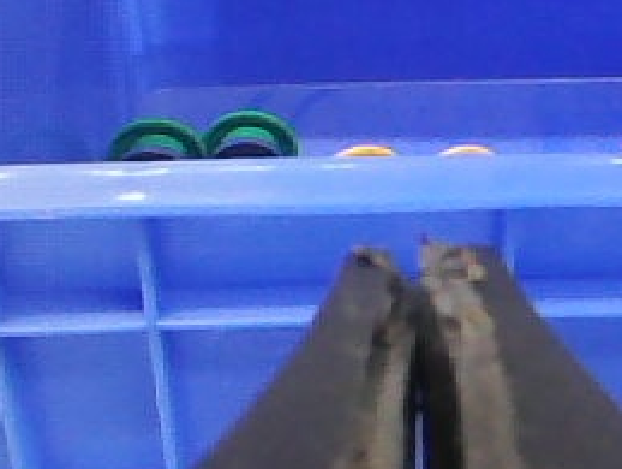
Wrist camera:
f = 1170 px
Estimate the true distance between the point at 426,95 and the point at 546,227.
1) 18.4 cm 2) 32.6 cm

2) 32.6 cm

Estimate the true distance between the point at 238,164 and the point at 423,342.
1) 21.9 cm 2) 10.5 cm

2) 10.5 cm

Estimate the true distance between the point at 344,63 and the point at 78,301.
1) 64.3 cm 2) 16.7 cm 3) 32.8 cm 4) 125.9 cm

3) 32.8 cm

